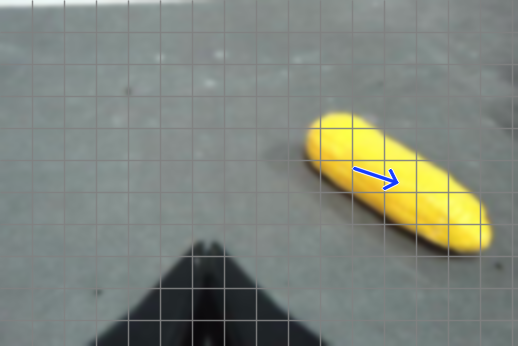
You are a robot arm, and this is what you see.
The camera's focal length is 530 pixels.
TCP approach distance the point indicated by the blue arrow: 16.9 cm
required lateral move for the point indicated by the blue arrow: Right
